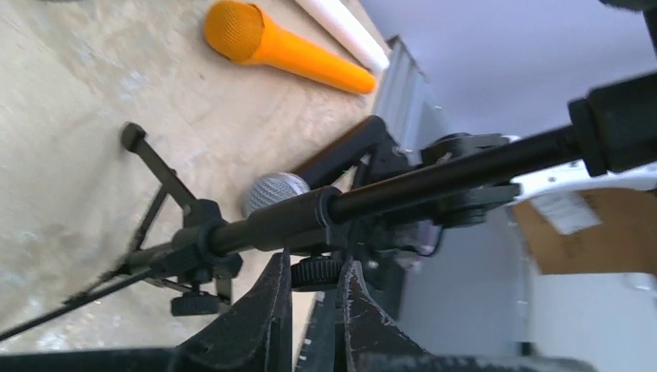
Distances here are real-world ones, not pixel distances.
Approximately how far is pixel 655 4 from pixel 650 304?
8.579 ft

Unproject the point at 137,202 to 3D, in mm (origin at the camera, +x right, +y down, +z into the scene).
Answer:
(-125, 11, 270)

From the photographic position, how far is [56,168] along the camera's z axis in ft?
0.784

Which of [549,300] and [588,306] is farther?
[588,306]

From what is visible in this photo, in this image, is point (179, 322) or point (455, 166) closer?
point (455, 166)

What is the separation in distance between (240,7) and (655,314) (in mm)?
2602

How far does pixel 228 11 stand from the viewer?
32.4 cm

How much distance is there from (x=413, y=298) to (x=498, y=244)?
35.7 cm

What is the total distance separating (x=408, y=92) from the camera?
2.038ft

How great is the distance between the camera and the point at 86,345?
228 mm

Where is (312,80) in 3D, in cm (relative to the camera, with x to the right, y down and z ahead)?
(-1.6, -11.2, 43.9)

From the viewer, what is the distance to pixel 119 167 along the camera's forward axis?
0.875 ft

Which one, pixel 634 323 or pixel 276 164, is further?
pixel 634 323

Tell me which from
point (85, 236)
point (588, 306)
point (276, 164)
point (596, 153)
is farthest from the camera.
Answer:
point (588, 306)

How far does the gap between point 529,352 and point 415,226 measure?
1.530ft

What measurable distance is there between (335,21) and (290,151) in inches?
7.04

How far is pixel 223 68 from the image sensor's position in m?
0.355

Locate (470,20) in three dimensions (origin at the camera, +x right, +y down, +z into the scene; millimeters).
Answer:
(207, -240, 593)

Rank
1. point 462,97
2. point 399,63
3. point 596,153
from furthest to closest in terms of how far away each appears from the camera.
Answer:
point 462,97 → point 399,63 → point 596,153

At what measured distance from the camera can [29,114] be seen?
0.235 metres

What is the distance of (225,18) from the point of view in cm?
32.5

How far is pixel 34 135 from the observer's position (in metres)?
0.235
